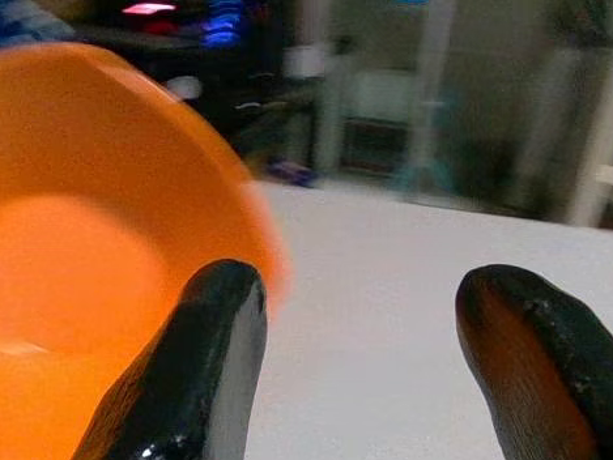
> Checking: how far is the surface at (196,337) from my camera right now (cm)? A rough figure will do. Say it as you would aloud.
seven centimetres
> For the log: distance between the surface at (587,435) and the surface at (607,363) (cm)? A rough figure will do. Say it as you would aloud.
one centimetre
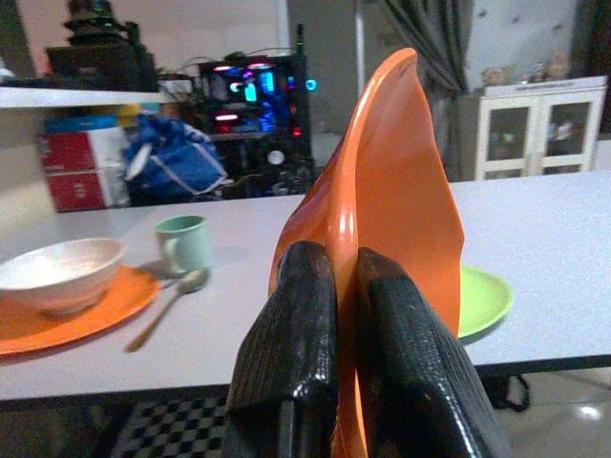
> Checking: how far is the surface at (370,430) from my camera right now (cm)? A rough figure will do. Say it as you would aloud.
seven centimetres
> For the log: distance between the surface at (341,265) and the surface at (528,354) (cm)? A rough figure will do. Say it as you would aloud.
thirty-six centimetres
